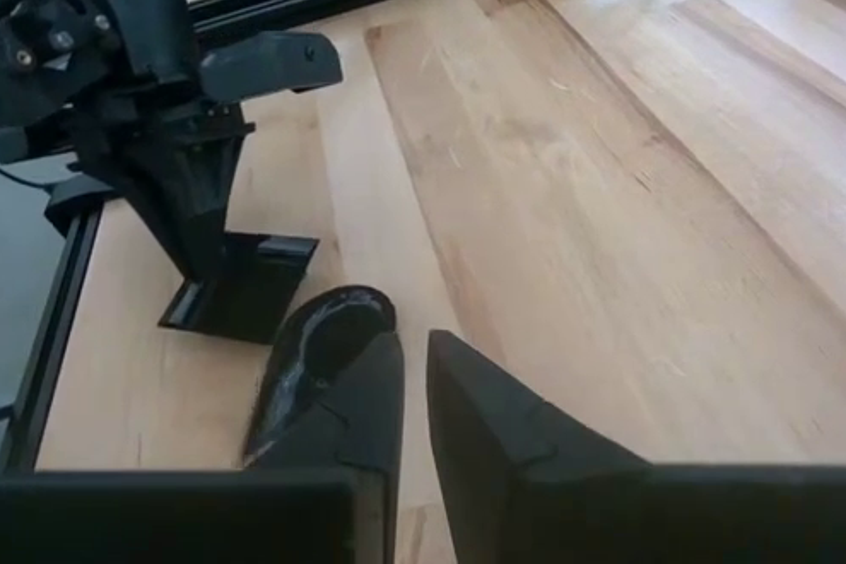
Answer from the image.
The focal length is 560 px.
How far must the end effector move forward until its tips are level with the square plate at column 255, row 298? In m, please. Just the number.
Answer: 0.146
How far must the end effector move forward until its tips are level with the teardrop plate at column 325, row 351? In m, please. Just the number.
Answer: 0.109
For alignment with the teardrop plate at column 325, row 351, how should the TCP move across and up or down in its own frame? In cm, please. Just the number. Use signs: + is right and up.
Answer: [-2.7, -6.1]
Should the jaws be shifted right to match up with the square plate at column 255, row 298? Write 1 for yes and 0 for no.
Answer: 0
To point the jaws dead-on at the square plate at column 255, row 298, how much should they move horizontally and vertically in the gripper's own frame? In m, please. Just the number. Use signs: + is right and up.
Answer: [-0.063, -0.053]
